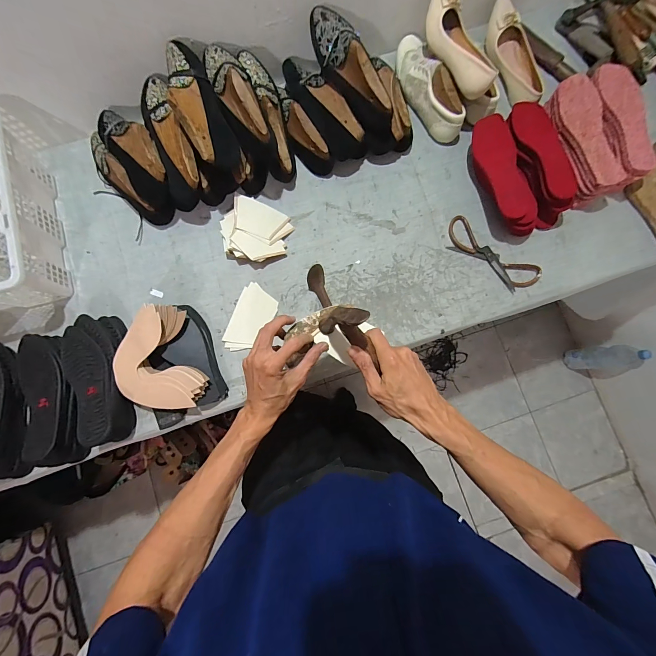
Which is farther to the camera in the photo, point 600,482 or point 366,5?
point 600,482

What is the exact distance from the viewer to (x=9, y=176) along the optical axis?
56.1 centimetres

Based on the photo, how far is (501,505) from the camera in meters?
0.38

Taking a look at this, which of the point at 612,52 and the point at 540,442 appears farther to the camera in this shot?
the point at 540,442

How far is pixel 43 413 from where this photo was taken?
0.58 metres

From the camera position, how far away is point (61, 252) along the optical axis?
685 mm

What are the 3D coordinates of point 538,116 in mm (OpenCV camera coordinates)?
(448, -450, 685)

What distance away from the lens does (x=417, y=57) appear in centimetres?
71.3

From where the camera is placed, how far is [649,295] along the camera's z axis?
101.3cm

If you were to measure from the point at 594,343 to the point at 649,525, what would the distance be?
2.483 ft

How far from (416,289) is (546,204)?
0.31 metres

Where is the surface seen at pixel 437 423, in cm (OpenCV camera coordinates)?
(13.6, 11.9, 39.9)

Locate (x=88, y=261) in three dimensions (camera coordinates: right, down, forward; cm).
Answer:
(-51.5, -14.3, 69.4)

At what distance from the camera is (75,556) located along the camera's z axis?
120.1 centimetres

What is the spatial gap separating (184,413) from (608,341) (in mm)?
1412

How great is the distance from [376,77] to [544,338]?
4.141ft

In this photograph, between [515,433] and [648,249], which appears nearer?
[648,249]

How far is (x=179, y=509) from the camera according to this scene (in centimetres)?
37.2

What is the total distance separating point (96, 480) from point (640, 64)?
81.47 inches

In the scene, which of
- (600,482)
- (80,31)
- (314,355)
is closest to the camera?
(314,355)

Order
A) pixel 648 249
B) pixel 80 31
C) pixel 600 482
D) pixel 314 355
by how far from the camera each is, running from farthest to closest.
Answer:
1. pixel 600 482
2. pixel 648 249
3. pixel 80 31
4. pixel 314 355

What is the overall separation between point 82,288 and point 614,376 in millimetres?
1709

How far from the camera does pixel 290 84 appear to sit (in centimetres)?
69.0
